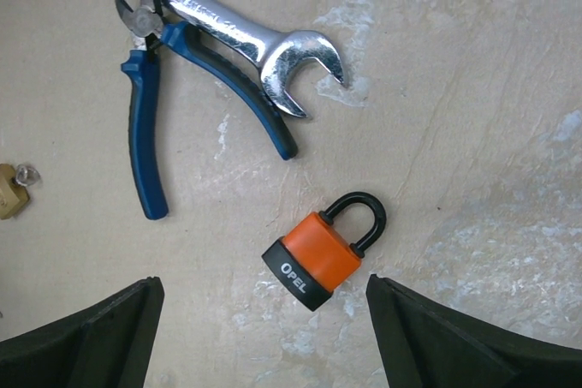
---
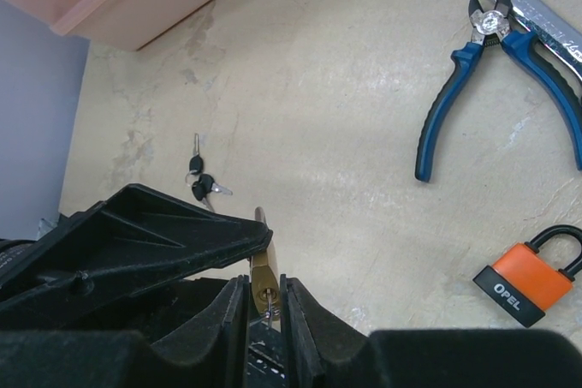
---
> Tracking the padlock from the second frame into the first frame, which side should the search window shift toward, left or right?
left
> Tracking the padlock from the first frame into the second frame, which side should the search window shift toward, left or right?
right
